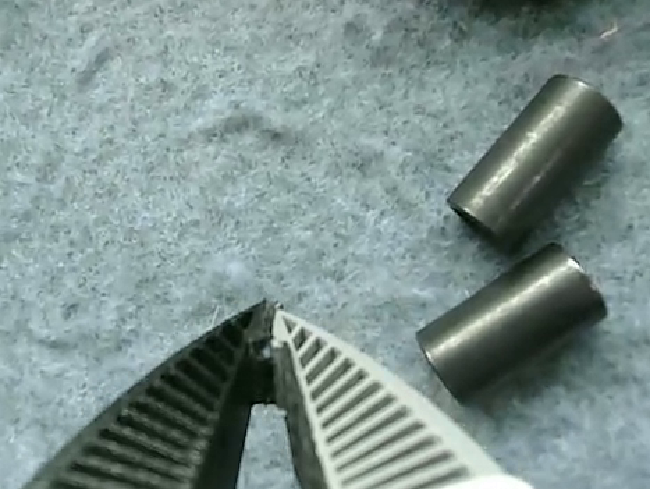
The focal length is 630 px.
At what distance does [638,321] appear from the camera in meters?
0.132

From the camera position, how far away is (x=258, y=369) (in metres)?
0.118

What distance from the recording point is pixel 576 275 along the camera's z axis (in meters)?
0.121

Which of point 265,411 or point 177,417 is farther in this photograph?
point 265,411

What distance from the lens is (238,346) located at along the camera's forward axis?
0.116 m

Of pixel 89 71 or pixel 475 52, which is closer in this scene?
pixel 475 52

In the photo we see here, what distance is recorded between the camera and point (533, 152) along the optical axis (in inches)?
4.93

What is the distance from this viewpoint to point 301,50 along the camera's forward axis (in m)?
0.153

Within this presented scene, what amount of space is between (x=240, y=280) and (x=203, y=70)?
0.054 metres

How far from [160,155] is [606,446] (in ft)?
0.397

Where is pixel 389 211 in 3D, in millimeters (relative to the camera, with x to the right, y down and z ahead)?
(15, -8, 145)

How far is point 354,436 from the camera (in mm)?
90

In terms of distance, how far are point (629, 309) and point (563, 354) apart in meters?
0.016

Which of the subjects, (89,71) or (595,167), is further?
(89,71)

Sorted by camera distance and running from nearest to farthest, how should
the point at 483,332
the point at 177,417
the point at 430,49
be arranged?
the point at 177,417 → the point at 483,332 → the point at 430,49

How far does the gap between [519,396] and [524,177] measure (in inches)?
1.84

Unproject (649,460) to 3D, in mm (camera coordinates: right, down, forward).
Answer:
(65, 43, 130)

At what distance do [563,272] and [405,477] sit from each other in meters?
0.059

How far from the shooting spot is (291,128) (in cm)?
15.2

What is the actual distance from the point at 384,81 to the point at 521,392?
76 mm

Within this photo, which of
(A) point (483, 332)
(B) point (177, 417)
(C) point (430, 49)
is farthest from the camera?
(C) point (430, 49)

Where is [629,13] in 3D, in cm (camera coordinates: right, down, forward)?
(6.6, -5.0, 13.8)

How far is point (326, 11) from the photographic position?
0.152 meters
